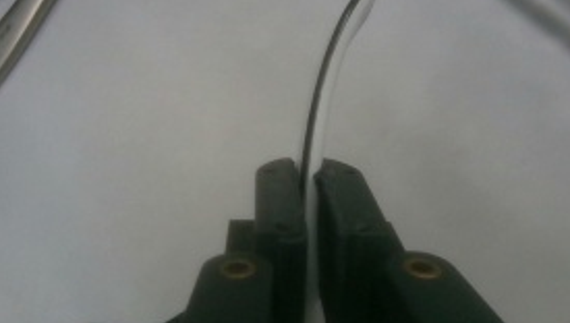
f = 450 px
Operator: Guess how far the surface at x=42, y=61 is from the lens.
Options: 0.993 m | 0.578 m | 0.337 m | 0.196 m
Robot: 0.196 m
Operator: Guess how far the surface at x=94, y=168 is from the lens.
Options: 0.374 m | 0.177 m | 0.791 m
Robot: 0.177 m
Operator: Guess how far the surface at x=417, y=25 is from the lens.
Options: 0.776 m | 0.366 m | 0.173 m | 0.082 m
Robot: 0.173 m
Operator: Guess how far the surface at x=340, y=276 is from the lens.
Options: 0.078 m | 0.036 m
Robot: 0.078 m
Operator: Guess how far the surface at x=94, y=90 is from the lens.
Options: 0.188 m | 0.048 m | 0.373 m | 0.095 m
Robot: 0.188 m
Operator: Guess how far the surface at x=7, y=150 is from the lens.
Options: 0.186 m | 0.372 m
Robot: 0.186 m
